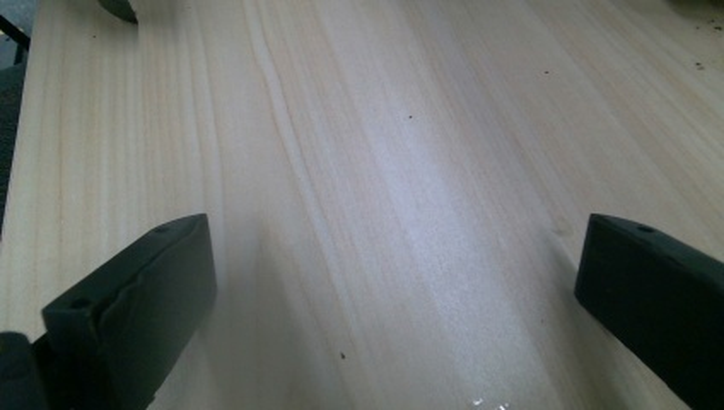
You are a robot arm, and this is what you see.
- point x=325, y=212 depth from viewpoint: 0.108 m.
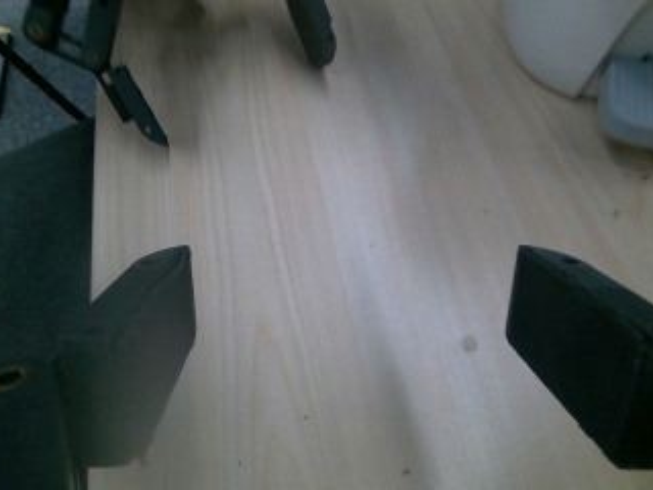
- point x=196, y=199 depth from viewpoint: 0.208 m.
